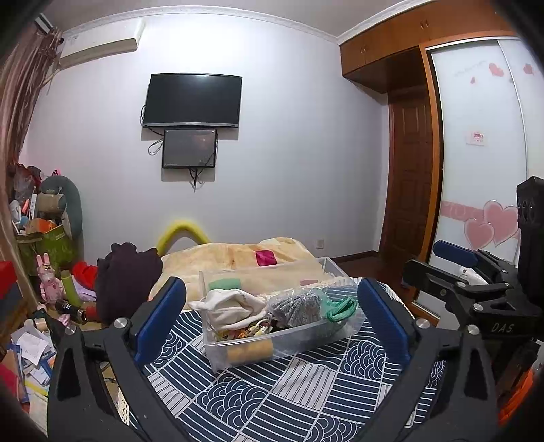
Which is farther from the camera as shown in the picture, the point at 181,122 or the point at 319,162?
the point at 319,162

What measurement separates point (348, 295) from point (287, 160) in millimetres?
1515

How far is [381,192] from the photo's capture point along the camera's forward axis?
2.211 m

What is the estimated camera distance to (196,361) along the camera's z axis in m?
0.242

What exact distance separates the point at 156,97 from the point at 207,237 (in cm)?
117.3

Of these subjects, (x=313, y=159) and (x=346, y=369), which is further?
(x=313, y=159)

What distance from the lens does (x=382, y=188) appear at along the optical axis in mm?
2193

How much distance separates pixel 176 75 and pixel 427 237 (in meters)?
2.131

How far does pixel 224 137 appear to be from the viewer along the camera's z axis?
1.484 m

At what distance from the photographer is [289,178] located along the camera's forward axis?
176.2cm

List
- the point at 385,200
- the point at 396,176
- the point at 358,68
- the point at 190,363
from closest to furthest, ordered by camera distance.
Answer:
the point at 190,363, the point at 358,68, the point at 396,176, the point at 385,200

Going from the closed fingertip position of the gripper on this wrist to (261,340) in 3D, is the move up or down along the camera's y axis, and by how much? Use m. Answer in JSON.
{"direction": "down", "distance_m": 0.116}

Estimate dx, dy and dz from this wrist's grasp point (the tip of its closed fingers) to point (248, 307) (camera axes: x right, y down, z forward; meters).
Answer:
(-0.033, 0.087, 0.141)

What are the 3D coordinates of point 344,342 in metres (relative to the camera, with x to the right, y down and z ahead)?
(0.120, 0.204, 0.290)

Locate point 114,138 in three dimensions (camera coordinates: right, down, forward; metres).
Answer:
(-1.189, -0.611, 1.149)

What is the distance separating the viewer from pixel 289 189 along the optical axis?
1787 mm

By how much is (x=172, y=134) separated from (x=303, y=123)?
1098 mm

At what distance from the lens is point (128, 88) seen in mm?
1087

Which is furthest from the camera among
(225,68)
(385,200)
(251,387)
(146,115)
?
(385,200)

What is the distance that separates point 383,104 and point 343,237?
5.565 ft

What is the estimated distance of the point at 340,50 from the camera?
163.8cm

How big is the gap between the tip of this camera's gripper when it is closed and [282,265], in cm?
26.8

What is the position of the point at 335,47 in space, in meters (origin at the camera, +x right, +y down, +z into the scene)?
(0.681, -1.867, 1.619)

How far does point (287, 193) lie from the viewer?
1787 mm

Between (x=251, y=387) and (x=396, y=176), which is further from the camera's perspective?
(x=396, y=176)

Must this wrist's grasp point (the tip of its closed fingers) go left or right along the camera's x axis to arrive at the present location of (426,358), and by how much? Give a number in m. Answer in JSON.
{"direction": "right", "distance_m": 0.054}

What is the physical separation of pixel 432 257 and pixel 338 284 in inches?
48.17
